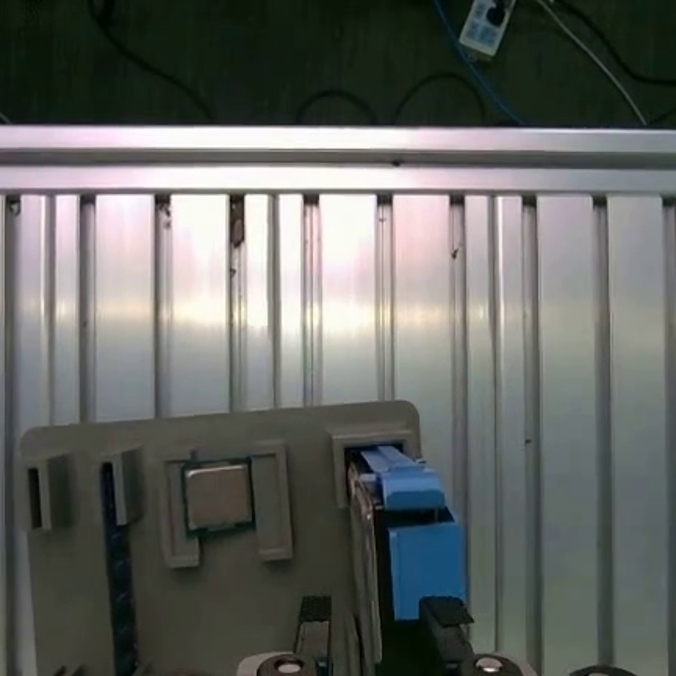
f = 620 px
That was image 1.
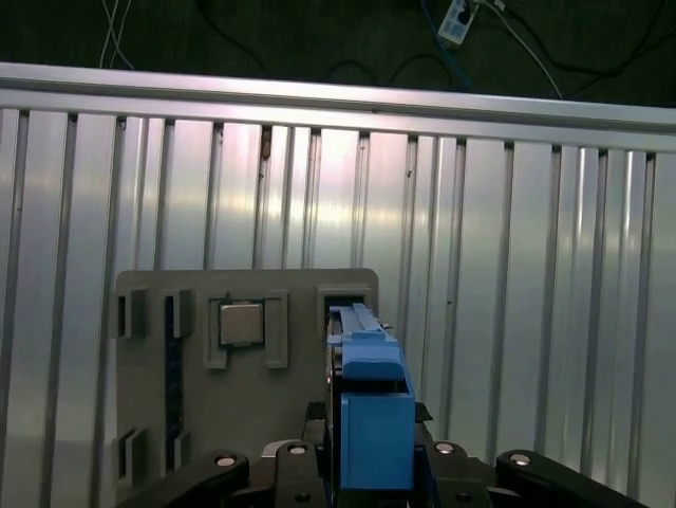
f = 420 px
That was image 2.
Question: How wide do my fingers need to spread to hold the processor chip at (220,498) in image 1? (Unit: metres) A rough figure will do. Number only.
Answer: 0.03

